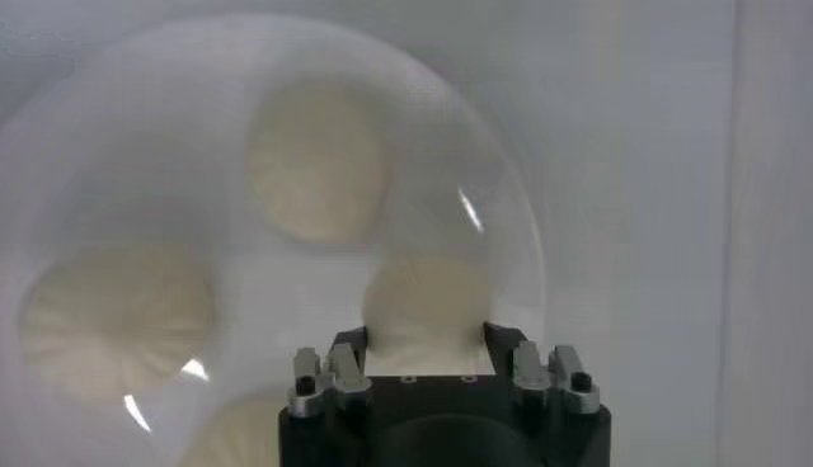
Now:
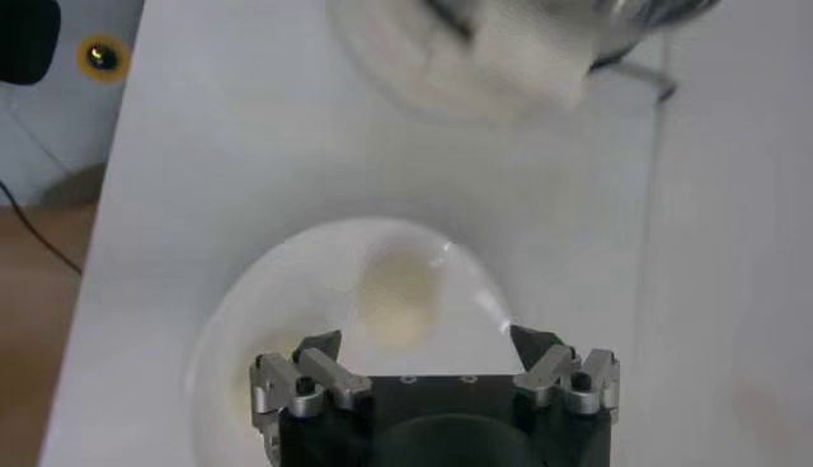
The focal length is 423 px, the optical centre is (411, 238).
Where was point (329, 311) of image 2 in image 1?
[189, 195]
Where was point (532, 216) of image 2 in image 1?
[524, 26]
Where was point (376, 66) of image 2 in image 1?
out of view
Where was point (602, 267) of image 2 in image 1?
[645, 103]
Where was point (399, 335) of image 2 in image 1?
[317, 227]
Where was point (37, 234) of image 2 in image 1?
out of view
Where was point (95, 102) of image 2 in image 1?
out of view
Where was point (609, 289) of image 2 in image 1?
[658, 138]
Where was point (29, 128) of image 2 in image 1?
out of view
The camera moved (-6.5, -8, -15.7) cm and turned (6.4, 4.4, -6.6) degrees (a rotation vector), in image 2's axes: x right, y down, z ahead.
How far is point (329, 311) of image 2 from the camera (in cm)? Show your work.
In image 1: (189, 195)
Lens distortion: small
Without the rotation = (189, 195) rotated by (-6.4, -4.4, 6.6) degrees = (152, 213)
Disparity in x = 152 - 329 = -177 px
Pixels from centre = 152 - 411 = -259 px
Depth = (focal length * move right - pixels from centre * move ahead) / disparity = (423 * (-6.5) - (-259) * (-15.7)) / (-177) = (-2749.5 - 4066.3) / (-177) = -6815.8 / (-177) = 38.5 cm
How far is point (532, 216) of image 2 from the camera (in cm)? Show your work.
In image 1: (524, 26)
Lens distortion: small
Without the rotation = (524, 26) rotated by (-6.4, -4.4, 6.6) degrees = (505, 97)
Disparity in y = 97 - 216 = -119 px
Pixels from centre = 97 - 238 = -141 px
Depth = (focal length * move down - pixels from centre * move ahead) / disparity = (423 * (-8) - (-141) * (-15.7)) / (-119) = (-3384 - 2213.7) / (-119) = -5597.7 / (-119) = 47.0 cm
